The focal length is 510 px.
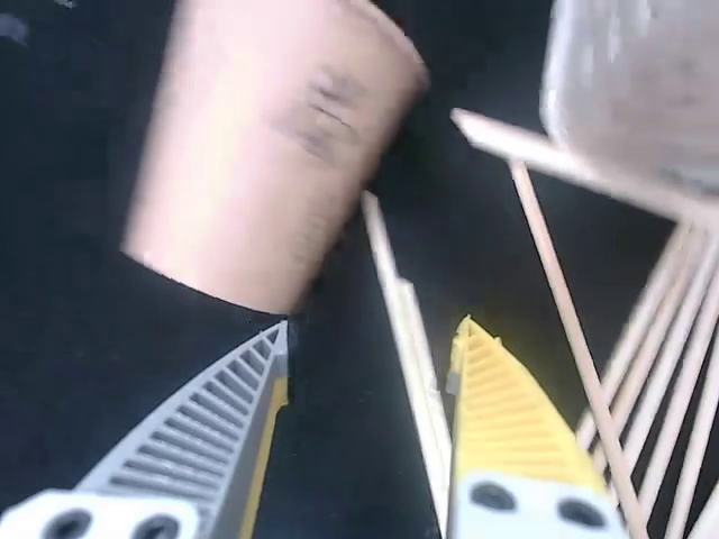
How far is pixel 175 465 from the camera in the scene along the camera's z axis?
0.084m

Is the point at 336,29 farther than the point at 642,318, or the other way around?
the point at 642,318

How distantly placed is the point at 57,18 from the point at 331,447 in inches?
8.42

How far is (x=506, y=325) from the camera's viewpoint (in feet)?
0.663

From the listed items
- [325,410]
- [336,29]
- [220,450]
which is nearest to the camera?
[220,450]

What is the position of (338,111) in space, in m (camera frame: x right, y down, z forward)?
(-0.002, -0.044, 0.148)

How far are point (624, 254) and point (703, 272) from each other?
31mm

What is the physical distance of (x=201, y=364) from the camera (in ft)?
0.665

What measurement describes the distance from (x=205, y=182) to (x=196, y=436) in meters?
0.086

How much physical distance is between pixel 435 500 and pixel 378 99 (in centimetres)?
14.7

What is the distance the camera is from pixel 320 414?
0.200m

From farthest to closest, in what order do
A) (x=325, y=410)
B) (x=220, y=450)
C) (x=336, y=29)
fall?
(x=325, y=410)
(x=336, y=29)
(x=220, y=450)

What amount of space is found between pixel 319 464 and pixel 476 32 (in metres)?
0.187

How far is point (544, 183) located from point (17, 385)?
22.4cm

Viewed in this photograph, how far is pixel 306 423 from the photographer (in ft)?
0.655

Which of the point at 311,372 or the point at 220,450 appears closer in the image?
the point at 220,450

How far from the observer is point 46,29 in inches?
8.64

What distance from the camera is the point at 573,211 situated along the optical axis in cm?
20.6

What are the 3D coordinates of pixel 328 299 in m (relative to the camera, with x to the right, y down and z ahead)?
(-0.007, 0.014, 0.204)

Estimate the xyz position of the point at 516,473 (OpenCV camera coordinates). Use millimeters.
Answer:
(27, 34, 82)

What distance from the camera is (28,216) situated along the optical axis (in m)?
0.210

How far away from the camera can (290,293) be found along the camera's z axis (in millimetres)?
173
